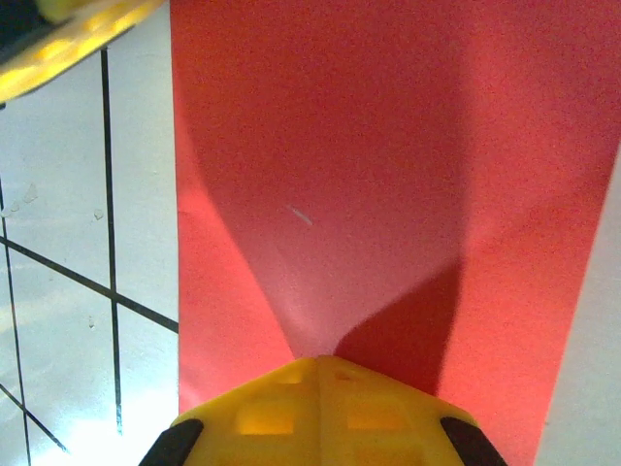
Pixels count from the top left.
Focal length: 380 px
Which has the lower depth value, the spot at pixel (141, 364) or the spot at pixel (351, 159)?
The spot at pixel (351, 159) is closest.

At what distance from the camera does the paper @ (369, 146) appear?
About 7.8 cm from the camera.

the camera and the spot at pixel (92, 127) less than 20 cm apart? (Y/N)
Y.

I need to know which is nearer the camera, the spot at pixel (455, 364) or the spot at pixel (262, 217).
the spot at pixel (455, 364)

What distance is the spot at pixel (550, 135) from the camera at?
The camera is 6.1 cm from the spot at pixel (550, 135).

